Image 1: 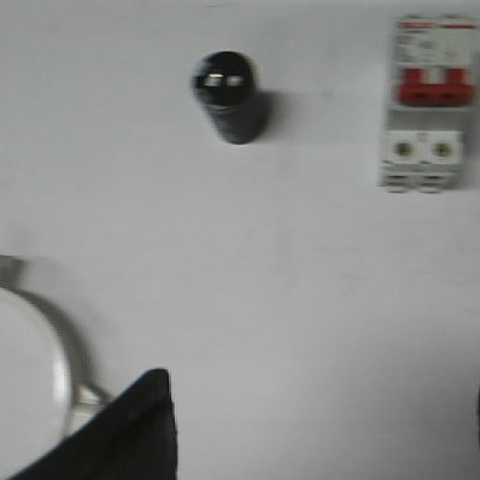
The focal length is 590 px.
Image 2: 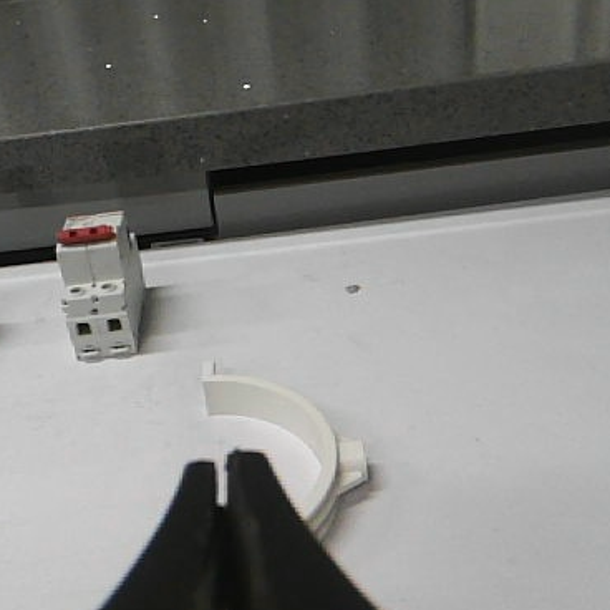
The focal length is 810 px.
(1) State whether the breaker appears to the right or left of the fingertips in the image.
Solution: Left
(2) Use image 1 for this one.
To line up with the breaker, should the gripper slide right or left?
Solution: Right
